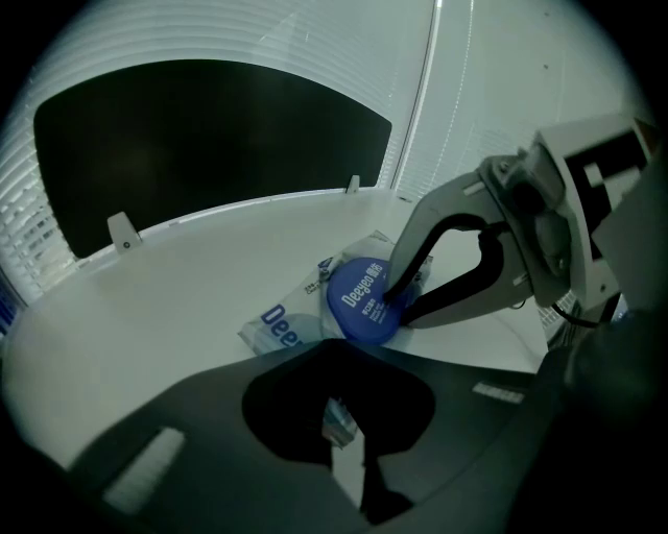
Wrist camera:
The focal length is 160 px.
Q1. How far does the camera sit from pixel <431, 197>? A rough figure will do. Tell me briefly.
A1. 94 mm.

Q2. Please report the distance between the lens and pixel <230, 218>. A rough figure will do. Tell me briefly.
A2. About 232 mm from the camera.

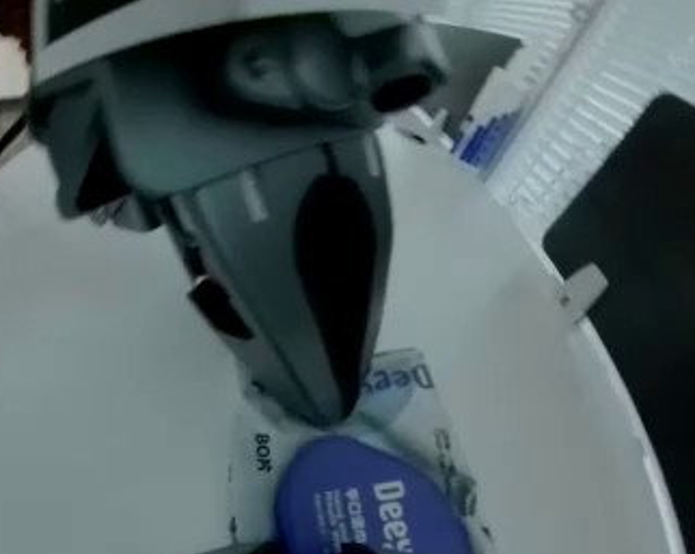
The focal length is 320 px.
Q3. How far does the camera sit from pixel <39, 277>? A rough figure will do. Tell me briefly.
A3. 147 mm.

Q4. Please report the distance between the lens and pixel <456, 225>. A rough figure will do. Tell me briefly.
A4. About 359 mm from the camera.

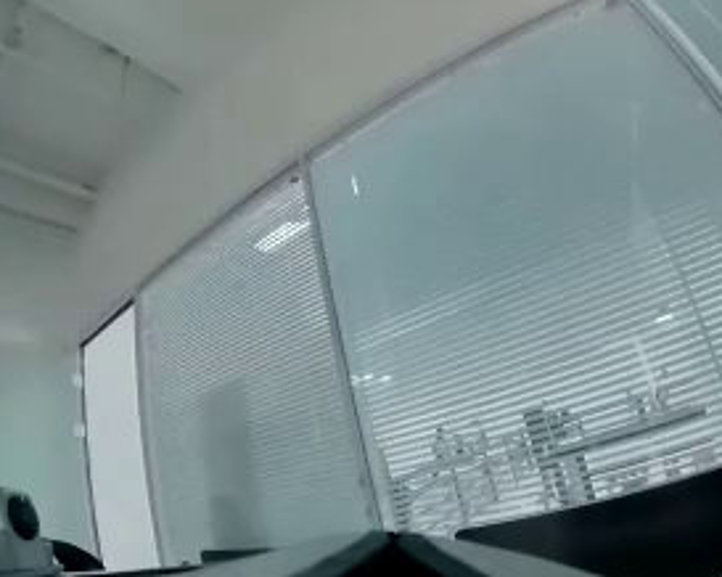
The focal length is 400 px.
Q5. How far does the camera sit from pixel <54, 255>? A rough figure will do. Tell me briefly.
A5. 2350 mm.

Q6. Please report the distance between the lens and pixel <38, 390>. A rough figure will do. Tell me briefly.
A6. About 1958 mm from the camera.

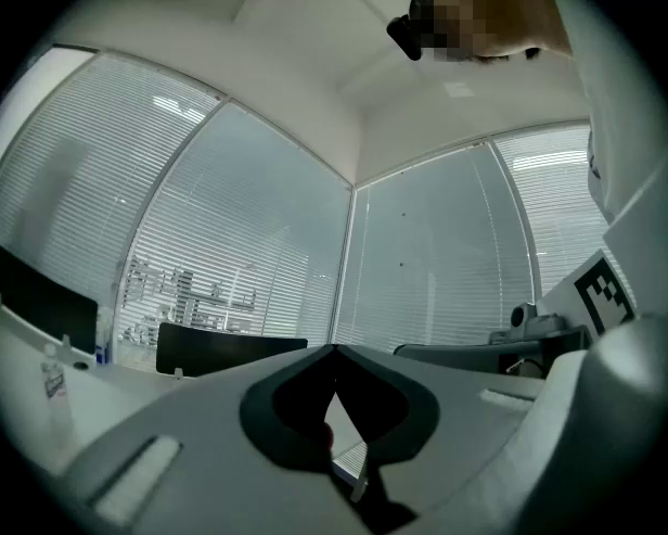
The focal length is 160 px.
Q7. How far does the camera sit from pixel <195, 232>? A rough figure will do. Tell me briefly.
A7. 592 mm.

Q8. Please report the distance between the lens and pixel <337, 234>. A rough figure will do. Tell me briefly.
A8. About 1234 mm from the camera.

